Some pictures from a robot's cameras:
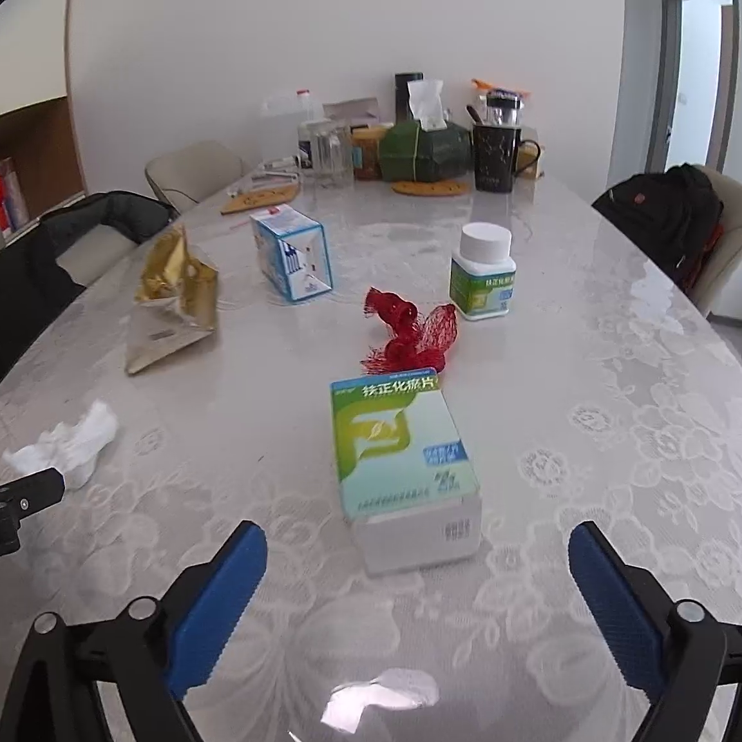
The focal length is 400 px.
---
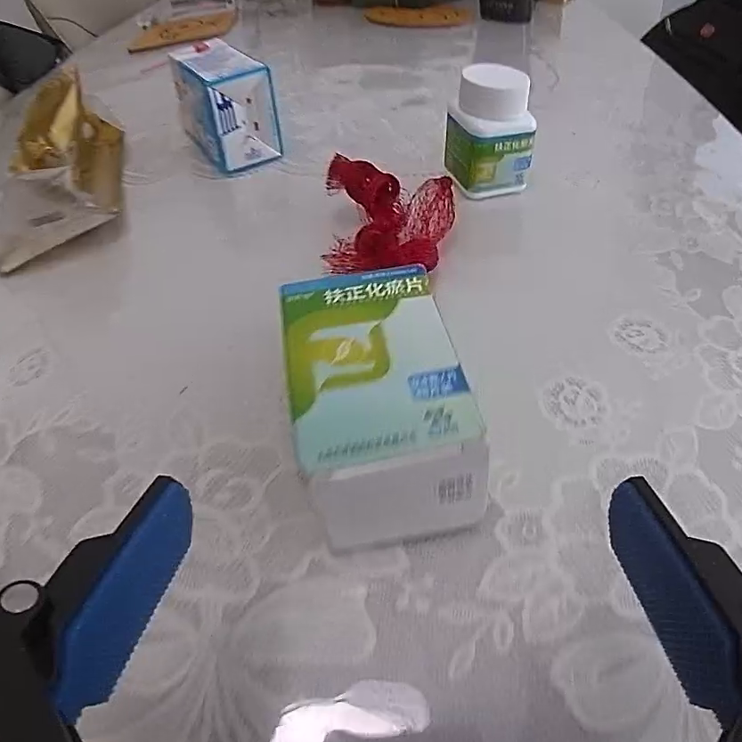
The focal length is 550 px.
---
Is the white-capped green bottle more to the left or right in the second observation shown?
right
